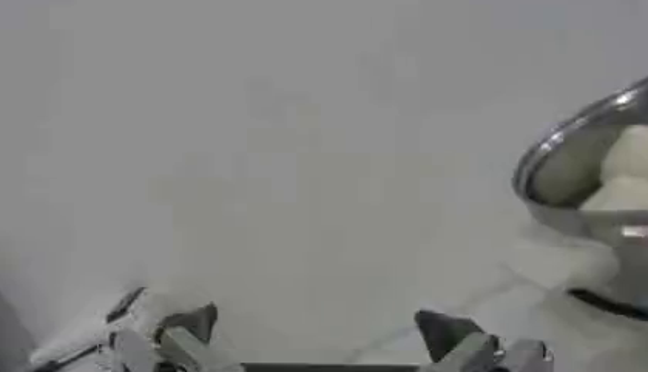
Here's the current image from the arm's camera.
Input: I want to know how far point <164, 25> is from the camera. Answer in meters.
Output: Roughly 0.64 meters from the viewpoint.
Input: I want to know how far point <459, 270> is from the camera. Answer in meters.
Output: Roughly 0.71 meters from the viewpoint.
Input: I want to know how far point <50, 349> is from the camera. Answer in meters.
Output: Roughly 0.66 meters from the viewpoint.
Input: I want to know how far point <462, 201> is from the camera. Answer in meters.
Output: Roughly 0.69 meters from the viewpoint.
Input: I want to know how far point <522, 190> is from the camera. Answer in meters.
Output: Roughly 0.40 meters from the viewpoint.
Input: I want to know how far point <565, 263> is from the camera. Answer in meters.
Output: Roughly 0.32 meters from the viewpoint.
